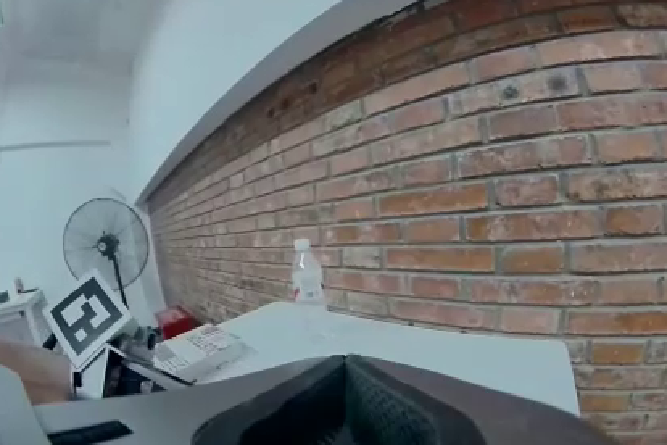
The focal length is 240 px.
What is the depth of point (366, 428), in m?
0.084
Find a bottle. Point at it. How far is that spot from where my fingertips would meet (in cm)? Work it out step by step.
Where the fingertips would meet: at (328, 351), depth ≈ 10.7 cm
Bottle: at (308, 291), depth ≈ 48.9 cm
Forward = object depth - fingertip depth = 48.9 - 10.7 = 38.2 cm
Right of the fingertips ≈ -6.6 cm
Down from the fingertips ≈ 5.7 cm
Total distance = sqrt(forward^2 + right^2 + down^2) = sqrt(38.2^2 + (-6.6)^2 + 5.7^2) = 39.2 cm
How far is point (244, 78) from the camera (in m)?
0.580
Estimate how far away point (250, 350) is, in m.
0.503
